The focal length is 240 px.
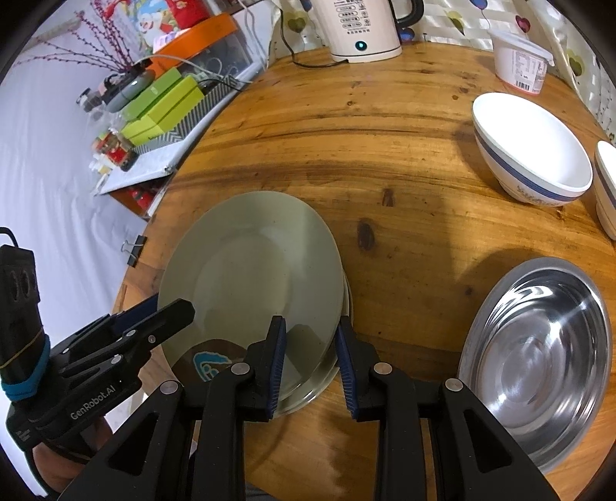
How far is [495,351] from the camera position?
104 millimetres

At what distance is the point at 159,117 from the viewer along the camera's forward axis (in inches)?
14.44

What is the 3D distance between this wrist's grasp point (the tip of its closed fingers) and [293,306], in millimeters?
15

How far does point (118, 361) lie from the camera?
79 millimetres

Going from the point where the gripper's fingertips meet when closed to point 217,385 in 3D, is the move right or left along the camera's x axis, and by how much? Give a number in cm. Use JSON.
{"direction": "left", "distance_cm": 3.0}

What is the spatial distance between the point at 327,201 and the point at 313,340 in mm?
124

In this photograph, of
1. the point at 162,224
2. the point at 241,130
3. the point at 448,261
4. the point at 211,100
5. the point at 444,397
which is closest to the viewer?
the point at 444,397

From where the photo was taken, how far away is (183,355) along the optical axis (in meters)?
0.142

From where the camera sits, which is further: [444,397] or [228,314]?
[228,314]

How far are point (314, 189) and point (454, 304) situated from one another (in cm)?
15.2

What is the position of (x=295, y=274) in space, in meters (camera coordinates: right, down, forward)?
(-0.007, 0.008, 0.140)

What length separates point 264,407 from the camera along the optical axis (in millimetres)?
63

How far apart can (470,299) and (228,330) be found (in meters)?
0.163

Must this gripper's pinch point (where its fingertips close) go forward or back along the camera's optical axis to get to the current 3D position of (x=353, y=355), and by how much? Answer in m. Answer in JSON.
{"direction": "back", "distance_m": 0.044}

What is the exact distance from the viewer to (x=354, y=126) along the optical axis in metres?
0.230

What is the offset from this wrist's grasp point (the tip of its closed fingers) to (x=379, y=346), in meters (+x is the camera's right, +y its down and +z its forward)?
(0.045, 0.017, 0.010)

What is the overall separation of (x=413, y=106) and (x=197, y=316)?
0.310m

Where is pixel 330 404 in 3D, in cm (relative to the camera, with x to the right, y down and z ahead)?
(1.5, 9.3, 13.4)

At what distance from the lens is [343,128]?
0.234 m

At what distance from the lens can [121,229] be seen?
33.69 inches

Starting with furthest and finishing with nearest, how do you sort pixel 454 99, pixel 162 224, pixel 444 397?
pixel 162 224 → pixel 454 99 → pixel 444 397

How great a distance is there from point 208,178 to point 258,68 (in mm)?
510

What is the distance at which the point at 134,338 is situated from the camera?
0.338ft

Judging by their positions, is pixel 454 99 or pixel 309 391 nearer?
pixel 309 391

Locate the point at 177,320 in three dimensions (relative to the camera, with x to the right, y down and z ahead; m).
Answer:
(-0.086, 0.039, 0.136)

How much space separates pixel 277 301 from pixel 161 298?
10.2cm

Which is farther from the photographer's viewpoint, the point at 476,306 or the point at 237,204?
the point at 237,204
